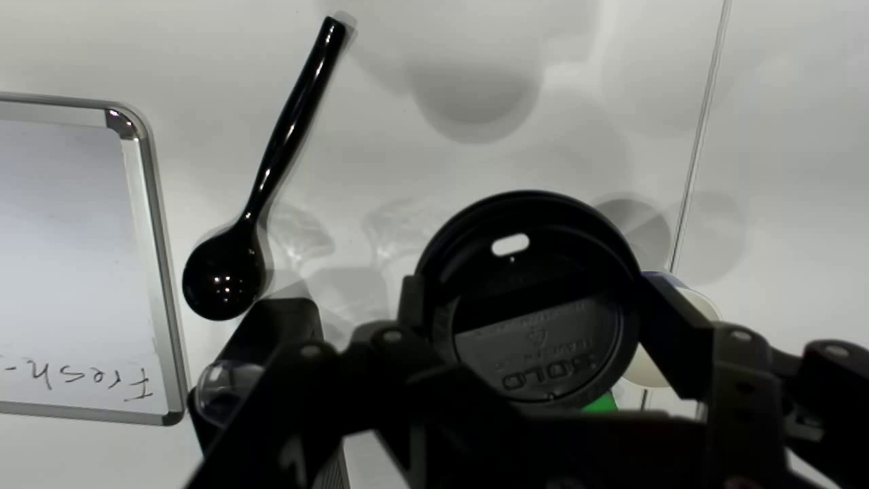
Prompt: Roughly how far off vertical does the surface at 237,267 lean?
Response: 73 deg

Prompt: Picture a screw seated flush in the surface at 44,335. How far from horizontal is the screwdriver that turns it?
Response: 89 deg

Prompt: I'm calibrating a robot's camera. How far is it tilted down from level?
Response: 67 deg

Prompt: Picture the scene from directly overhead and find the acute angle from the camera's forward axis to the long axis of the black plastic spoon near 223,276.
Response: 31 deg

